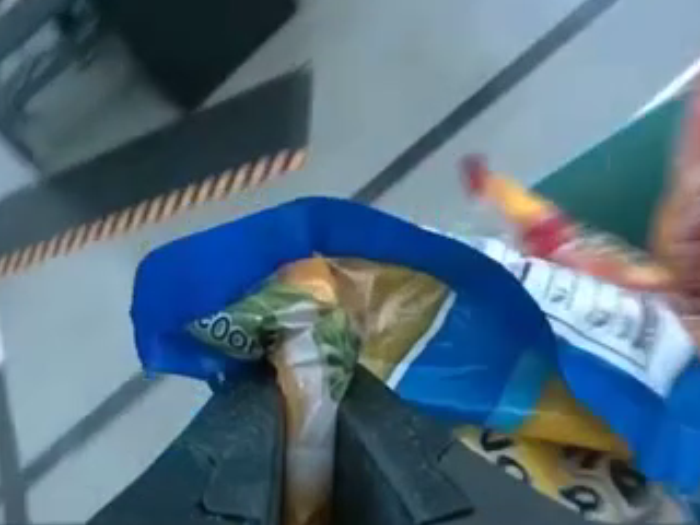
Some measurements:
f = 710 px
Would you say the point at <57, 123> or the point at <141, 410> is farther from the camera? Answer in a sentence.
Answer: Checking the point at <57, 123> against the point at <141, 410>, the farther from the camera turns out to be the point at <57, 123>.
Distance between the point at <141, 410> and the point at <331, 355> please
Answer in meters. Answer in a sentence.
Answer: The estimated distance from the point at <331, 355> to the point at <141, 410> is 1.71 m.
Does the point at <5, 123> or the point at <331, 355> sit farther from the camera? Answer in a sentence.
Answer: Measured from the camera, the farther of the point at <5, 123> and the point at <331, 355> is the point at <5, 123>.
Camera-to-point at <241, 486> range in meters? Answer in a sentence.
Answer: Measured from the camera, the point at <241, 486> is 0.06 m away.
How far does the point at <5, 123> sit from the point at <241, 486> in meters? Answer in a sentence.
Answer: A string stretched from the point at <241, 486> to the point at <5, 123> would measure 2.93 m.
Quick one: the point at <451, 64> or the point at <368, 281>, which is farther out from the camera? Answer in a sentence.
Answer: Looking at the point at <368, 281> and the point at <451, 64>, the one further back is the point at <451, 64>.
